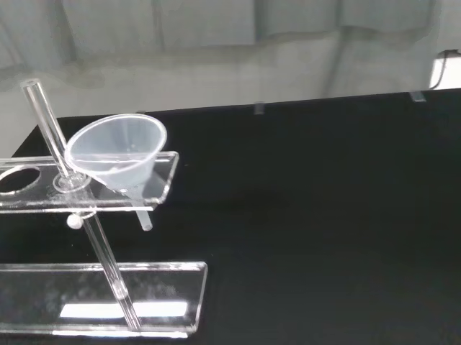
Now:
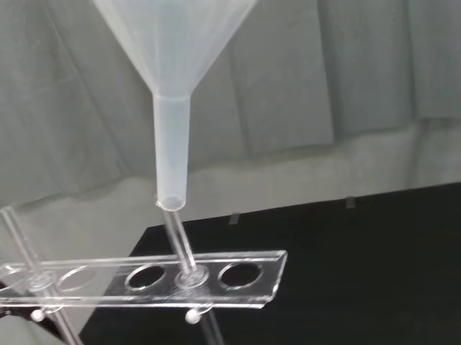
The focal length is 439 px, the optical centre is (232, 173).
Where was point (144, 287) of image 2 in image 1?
[14, 192]
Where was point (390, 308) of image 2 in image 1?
[287, 212]
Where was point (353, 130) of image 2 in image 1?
[278, 31]
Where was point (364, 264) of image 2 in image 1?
[269, 170]
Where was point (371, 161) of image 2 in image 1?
[293, 66]
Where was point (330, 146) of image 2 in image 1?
[254, 46]
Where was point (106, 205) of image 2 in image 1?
[4, 97]
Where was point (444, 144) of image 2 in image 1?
[365, 53]
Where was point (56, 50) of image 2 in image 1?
out of view
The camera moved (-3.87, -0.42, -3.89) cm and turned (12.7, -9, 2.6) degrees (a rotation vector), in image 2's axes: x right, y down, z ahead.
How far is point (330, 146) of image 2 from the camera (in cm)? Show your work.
Same point in image 1: (254, 46)
Lens distortion: small
With the camera's turn undone = (254, 46) rotated by (-12.7, 9, -2.6) degrees = (319, 143)
Disparity in x = 319 - 330 = -11 px
Pixels from centre = 319 - 232 = 87 px
Depth = (focal length * move right - pixels from centre * move ahead) / disparity = (439 * (-3.87) - 87 * (-3.89)) / (-11) = (-1698.93 - (-338.43)) / (-11) = -1360.5 / (-11) = 123.7 cm
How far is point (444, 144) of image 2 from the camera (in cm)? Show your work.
Same point in image 1: (365, 53)
Lens distortion: small
With the camera's turn undone = (365, 53) rotated by (-12.7, 9, -2.6) degrees = (435, 142)
Disparity in x = 435 - 444 = -9 px, too small to triangulate
Depth ~ 119.6 cm
